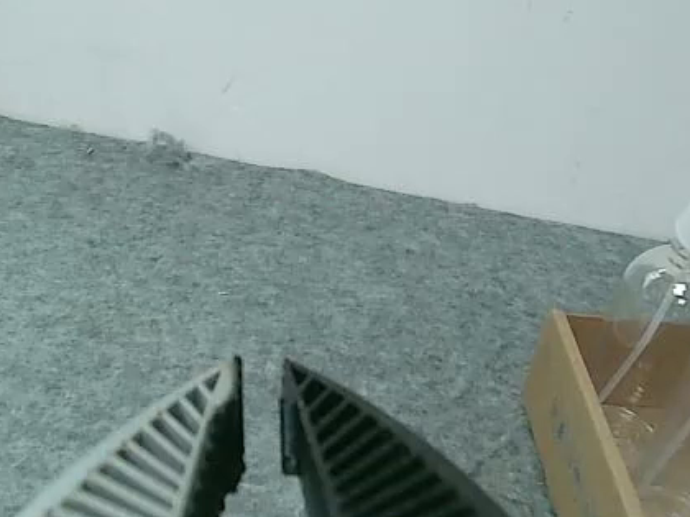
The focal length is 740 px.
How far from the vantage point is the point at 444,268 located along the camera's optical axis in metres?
0.428

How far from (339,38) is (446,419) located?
0.245 m

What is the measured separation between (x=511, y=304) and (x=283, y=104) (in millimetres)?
197

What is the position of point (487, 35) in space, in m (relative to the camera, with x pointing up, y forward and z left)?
(0.131, 0.436, -0.083)

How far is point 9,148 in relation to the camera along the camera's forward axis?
48.5 cm

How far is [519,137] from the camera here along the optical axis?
467mm

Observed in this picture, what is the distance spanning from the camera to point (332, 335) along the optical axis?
0.366m

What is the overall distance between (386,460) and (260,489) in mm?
197

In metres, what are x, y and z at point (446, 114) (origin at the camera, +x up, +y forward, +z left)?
(0.091, 0.467, -0.063)

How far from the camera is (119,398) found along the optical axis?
31.6 centimetres

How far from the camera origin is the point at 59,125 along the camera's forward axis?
521mm

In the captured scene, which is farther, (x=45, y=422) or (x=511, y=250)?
(x=511, y=250)

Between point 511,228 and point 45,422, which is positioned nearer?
point 45,422

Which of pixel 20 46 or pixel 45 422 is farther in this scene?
pixel 20 46

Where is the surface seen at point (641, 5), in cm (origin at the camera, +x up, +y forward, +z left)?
(13.9, 41.4, -16.3)

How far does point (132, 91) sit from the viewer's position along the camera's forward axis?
0.496 metres

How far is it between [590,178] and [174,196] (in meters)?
0.262

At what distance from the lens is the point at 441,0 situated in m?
0.430

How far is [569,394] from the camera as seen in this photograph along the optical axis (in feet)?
0.937

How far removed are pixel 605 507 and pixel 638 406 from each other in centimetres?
10.4

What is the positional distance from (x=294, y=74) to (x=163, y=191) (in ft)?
0.366
